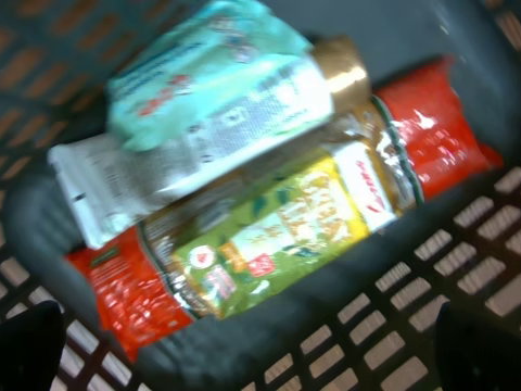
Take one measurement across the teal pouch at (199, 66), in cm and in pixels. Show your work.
True size ≈ 12.5 cm
Endpoints: (108, 125), (275, 17)
Size in the image = sqrt((275 - 108)^2 + (125 - 17)^2) = 199 px
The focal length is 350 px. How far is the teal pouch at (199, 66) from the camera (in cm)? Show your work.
Distance = focal length * true size / size in the image = 350 * 12.5 / 199 = 22.0 cm
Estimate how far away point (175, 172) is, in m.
0.227
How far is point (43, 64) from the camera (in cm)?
17.1
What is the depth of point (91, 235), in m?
0.246
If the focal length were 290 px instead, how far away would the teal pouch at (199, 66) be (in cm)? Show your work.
Distance = focal length * true size / size in the image = 290 * 12.5 / 199 = 18.2 cm
